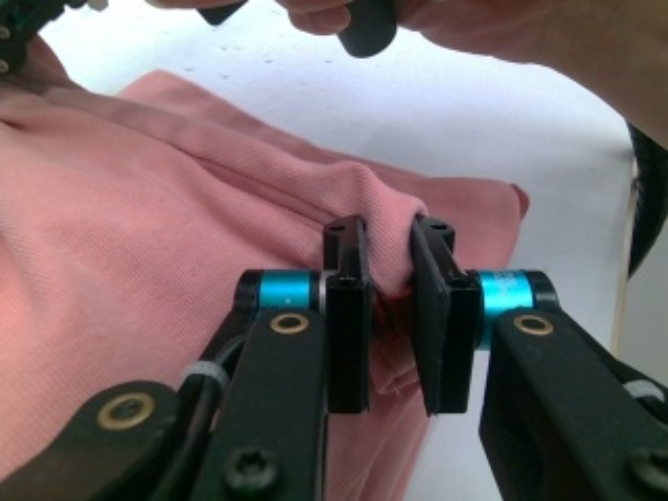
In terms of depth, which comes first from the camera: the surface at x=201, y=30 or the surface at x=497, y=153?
The surface at x=497, y=153
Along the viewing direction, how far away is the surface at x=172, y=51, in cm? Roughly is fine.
25cm
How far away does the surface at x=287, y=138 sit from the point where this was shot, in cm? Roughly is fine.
20cm
